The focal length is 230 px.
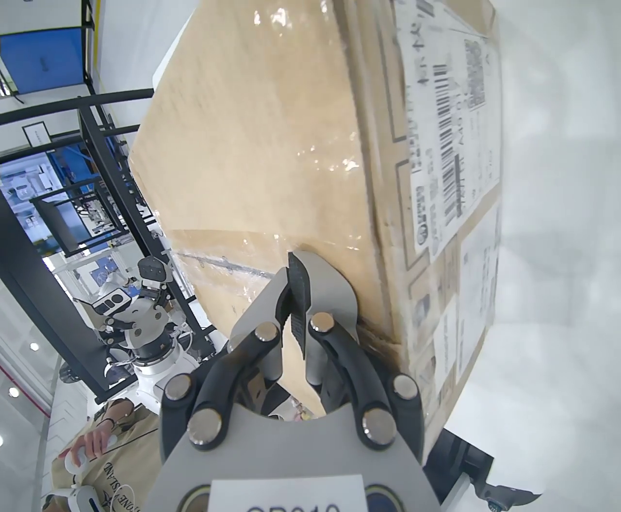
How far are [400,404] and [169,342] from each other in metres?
0.432

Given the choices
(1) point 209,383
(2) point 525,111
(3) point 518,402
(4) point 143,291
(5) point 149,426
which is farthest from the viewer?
(5) point 149,426

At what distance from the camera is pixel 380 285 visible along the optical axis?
8.4cm

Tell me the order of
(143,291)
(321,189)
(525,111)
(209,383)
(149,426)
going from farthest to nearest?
(149,426), (143,291), (525,111), (321,189), (209,383)

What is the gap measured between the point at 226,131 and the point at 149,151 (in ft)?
0.464

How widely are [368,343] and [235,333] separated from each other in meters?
0.056

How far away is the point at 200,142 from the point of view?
121mm

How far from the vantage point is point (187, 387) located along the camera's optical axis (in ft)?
0.216

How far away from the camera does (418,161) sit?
7.6 cm

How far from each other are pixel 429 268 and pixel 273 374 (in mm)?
72

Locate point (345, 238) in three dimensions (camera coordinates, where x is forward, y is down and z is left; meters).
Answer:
(0.087, -0.006, -0.016)

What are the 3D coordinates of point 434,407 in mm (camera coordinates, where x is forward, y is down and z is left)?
(124, 83, -74)

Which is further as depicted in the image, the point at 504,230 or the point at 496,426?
the point at 496,426

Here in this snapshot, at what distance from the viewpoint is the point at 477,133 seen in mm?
106

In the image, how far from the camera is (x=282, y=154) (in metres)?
0.088

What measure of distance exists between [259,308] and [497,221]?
0.560 ft

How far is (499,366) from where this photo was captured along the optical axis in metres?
0.220

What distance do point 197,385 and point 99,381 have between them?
92.4 centimetres

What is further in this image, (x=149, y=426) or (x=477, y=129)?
(x=149, y=426)

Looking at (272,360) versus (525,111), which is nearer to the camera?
(272,360)

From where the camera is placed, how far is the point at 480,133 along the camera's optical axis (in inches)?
4.31

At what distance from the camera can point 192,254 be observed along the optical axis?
0.244 meters

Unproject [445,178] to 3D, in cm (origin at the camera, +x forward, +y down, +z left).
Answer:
(9.0, -3.1, -5.8)
